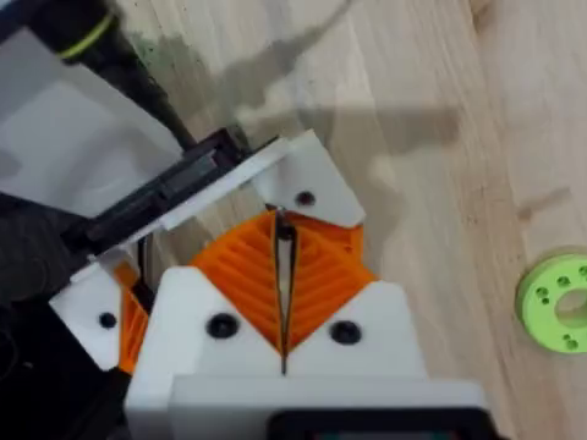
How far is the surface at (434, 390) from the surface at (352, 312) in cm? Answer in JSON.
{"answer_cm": 3.9}
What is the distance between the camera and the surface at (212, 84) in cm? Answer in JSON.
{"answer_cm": 39.0}
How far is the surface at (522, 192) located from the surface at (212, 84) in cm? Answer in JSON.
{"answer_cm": 28.6}
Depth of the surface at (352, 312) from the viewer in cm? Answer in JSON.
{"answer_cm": 14.3}
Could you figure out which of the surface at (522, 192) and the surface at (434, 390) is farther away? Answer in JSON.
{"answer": "surface at (522, 192)"}
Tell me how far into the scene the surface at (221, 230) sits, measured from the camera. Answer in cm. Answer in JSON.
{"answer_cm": 42.1}
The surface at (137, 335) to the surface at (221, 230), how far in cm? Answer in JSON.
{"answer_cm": 17.6}
